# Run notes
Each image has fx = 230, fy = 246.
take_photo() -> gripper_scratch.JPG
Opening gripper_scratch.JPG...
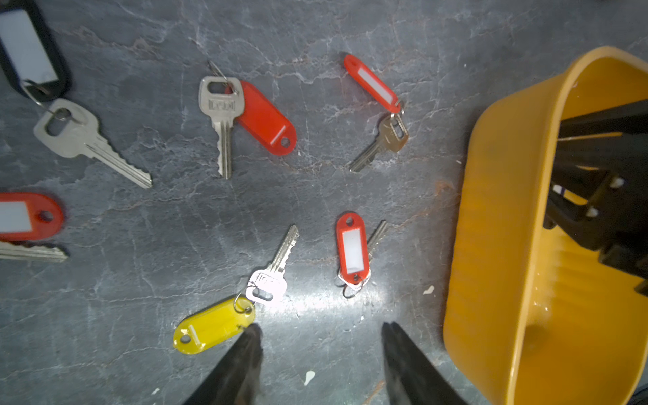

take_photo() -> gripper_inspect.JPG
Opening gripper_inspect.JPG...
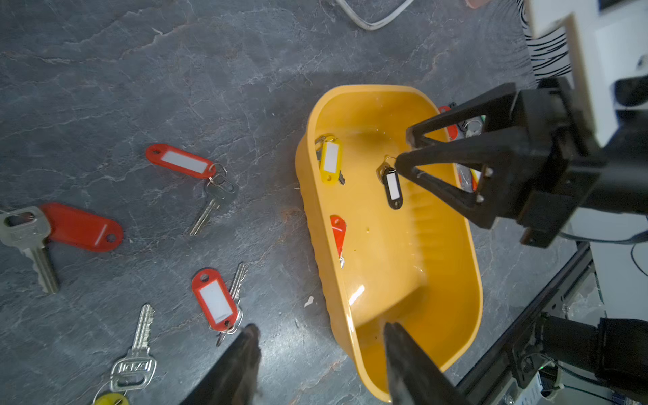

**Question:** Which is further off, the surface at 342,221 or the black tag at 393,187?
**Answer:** the black tag at 393,187

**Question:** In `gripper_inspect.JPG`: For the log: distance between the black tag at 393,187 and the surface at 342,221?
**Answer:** 8.3 centimeters

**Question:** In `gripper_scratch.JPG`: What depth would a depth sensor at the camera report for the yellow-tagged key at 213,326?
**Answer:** 14.2 centimeters

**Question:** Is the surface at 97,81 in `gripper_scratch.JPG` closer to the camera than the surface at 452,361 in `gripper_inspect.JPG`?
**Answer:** yes

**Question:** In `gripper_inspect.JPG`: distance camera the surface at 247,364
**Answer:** 7.9 centimeters

